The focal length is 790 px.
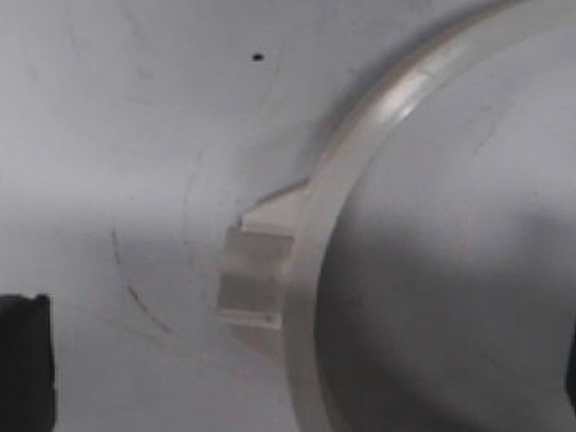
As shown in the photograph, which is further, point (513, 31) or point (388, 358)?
point (388, 358)

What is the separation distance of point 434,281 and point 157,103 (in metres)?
0.06

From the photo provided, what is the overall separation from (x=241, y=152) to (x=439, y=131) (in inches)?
1.52

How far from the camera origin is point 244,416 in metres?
0.16

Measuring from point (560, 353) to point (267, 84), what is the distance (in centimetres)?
7.9

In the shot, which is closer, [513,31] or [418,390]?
[513,31]

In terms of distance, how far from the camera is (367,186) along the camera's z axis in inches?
6.03

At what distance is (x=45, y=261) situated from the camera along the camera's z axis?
0.514 ft

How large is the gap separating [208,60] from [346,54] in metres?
0.03

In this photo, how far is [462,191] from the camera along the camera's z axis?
15.3cm

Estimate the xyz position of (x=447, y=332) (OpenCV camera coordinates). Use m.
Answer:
(0.032, 0.023, 0.159)

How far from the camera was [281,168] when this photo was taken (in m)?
0.15

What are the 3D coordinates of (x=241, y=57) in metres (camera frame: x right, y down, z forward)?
(-0.009, -0.030, 0.149)

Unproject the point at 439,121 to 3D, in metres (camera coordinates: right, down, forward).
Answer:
(0.029, -0.018, 0.151)

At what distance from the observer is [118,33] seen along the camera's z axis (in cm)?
14.8

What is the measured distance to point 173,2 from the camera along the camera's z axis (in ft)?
0.48

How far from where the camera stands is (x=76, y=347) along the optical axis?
16.0cm

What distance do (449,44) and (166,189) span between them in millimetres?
60

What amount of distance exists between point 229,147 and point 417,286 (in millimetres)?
46

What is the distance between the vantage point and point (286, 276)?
5.64 inches

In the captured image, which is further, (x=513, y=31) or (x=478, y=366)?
(x=478, y=366)
